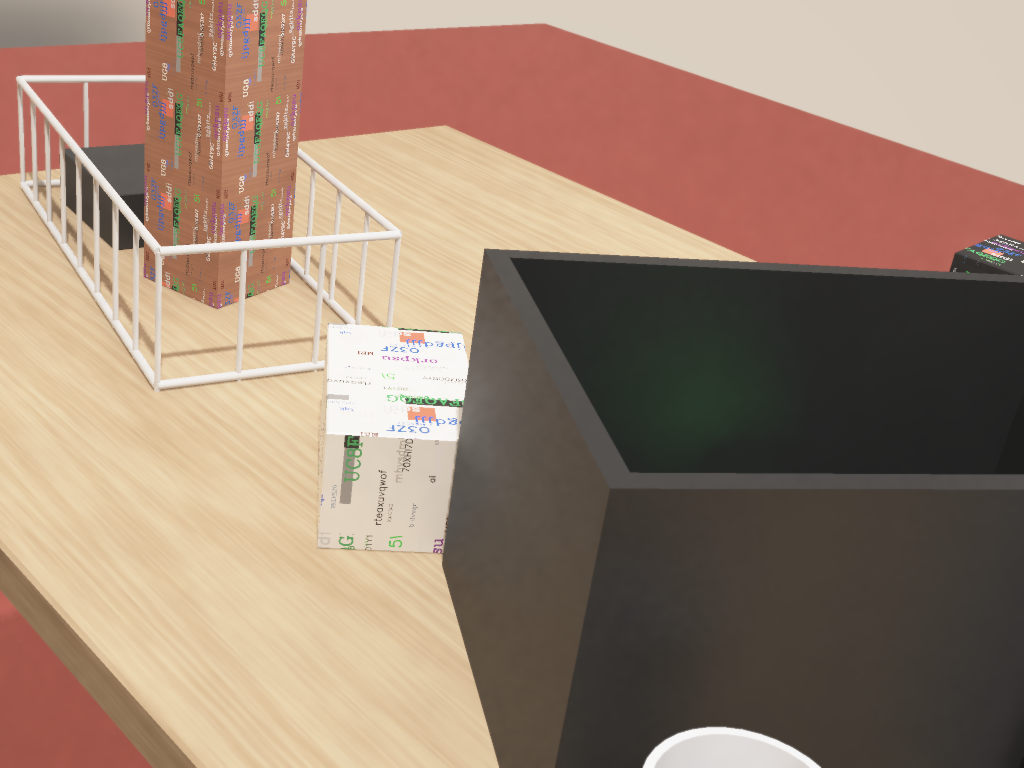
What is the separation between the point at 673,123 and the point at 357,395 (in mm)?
4732

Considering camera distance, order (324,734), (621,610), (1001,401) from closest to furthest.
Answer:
(621,610), (324,734), (1001,401)

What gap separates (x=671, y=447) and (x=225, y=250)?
29.0cm

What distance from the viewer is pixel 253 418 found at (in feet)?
2.453

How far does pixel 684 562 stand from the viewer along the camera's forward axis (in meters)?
0.414

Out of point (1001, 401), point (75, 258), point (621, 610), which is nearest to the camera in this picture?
point (621, 610)

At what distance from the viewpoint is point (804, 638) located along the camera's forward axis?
44.1cm

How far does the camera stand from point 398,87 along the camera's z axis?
511.4 centimetres

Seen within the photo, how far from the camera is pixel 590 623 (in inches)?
16.44

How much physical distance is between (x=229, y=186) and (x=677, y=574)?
1.724 ft

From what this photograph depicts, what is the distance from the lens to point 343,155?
1224 mm

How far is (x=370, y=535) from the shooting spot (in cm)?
63.9

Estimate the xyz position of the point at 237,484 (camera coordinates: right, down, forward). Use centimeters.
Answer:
(-14.6, 5.4, 68.2)

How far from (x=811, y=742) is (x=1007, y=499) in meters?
0.114

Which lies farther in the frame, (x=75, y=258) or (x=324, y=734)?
(x=75, y=258)

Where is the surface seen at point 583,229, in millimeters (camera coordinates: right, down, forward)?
(63, -136, 1127)

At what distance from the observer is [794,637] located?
44.0cm

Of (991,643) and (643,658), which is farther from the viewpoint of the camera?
(991,643)

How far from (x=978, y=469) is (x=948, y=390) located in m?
0.057

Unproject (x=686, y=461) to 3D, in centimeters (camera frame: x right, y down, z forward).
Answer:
(8.6, 3.8, 63.2)

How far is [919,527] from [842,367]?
207mm

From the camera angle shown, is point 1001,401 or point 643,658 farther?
point 1001,401

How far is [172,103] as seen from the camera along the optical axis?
83.6 centimetres
